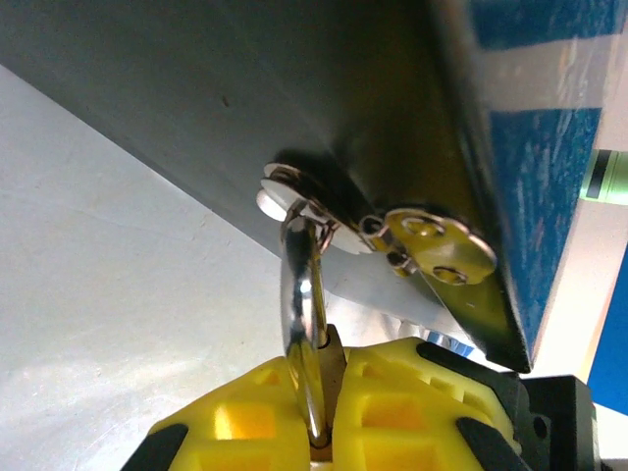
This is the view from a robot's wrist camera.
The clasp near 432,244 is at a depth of 2.4in.
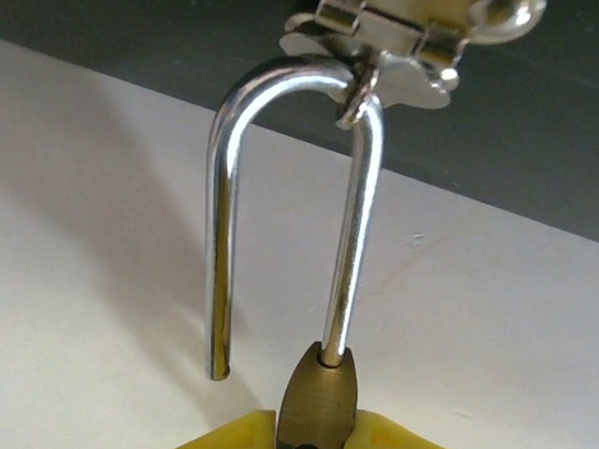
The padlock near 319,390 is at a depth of 3.3in.
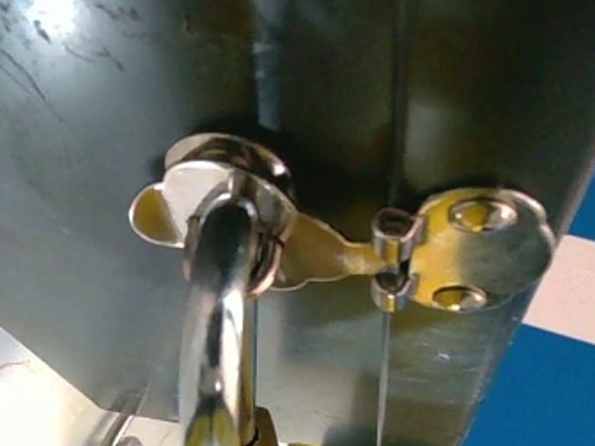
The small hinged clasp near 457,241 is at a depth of 2.9in.
